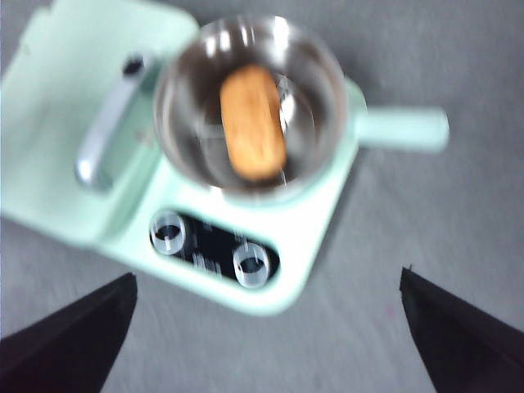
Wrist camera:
What is the real-world size of the orange-brown potato at pixel 252,122 at its longest in inches?
Answer:
approx. 3.8 in
between the small mint-green steamer at pixel 286,233 and the orange-brown potato at pixel 252,122 which is further from camera
Answer:
the small mint-green steamer
Ignore everything else; how wide is the orange-brown potato at pixel 252,122 in inches?
Answer:
approx. 1.8 in
If you measured straight from the small mint-green steamer at pixel 286,233 to the orange-brown potato at pixel 252,122 with a ruler, what would you get in inches?
Answer:
approx. 4.8 in
